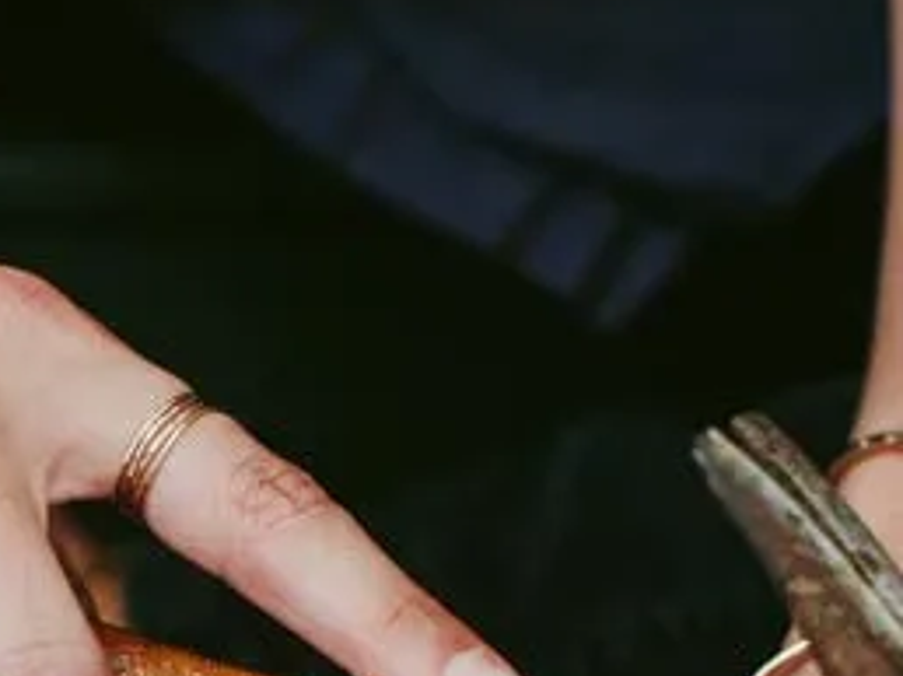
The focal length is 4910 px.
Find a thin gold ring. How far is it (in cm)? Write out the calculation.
Location: (155, 450)
Endpoints: (120, 509), (190, 394)
Size in the image = √((190 − 120)² + (509 − 394)²) = 135 px
Actual size ≈ 1.7 cm
Depth = focal length × actual size ÷ size in the image = 4910 × 1.7 ÷ 135 = 61.8 cm
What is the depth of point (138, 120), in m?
0.88
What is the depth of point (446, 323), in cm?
88.0
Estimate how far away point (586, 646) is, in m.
0.74
